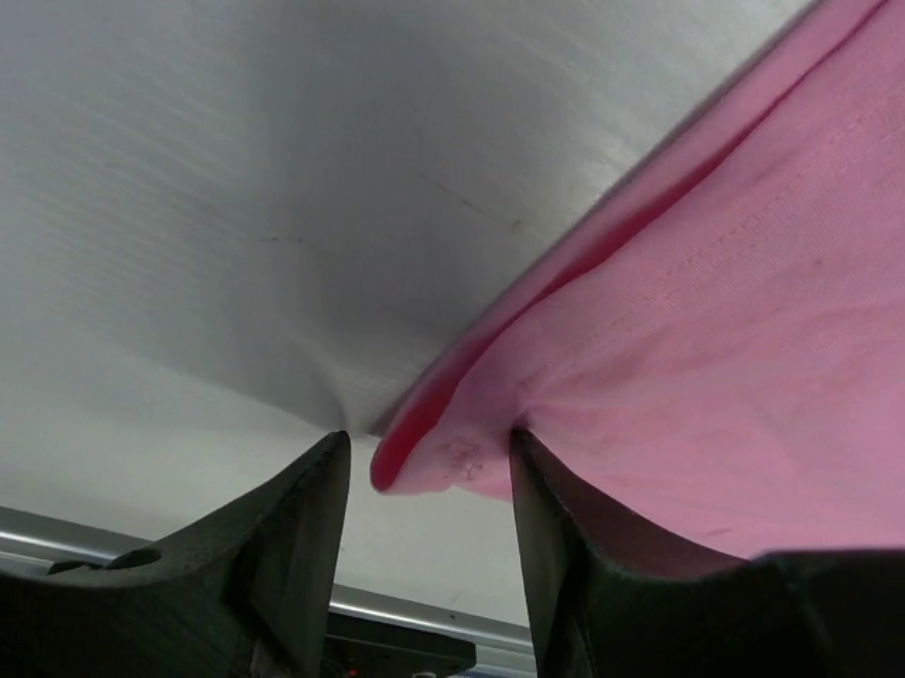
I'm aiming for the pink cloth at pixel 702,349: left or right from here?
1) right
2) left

1

